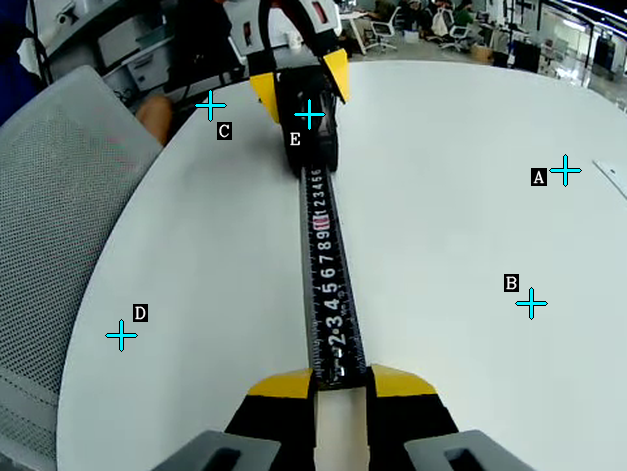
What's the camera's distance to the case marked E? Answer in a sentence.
In this image, the depth of the case marked E is roughly 0.199 metres.
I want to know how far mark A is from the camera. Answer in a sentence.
The depth at mark A is 0.197 metres.
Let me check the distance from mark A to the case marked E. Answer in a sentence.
The straight-line distance between mark A and the case marked E is 0.271 metres.
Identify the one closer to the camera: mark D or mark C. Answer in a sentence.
Between mark D and mark C, the lens is nearest to mark D.
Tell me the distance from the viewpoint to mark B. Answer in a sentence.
The z-distance from the camera to mark B is 0.124 metres.
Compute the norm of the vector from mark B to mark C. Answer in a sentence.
Measured point to point, mark B and mark C are 0.545 metres apart.
